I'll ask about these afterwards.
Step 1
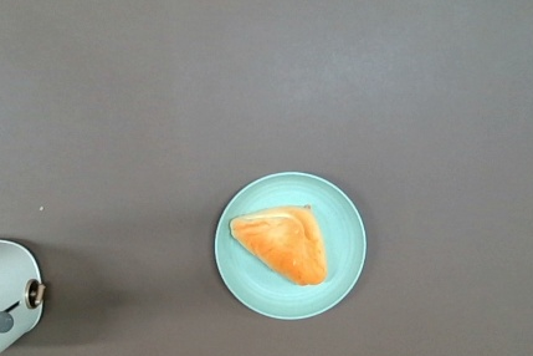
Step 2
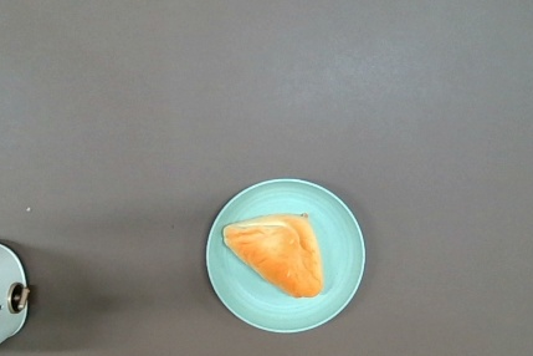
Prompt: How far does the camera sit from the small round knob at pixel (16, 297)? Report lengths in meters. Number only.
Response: 0.60

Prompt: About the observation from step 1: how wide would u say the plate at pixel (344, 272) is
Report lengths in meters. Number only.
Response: 0.20

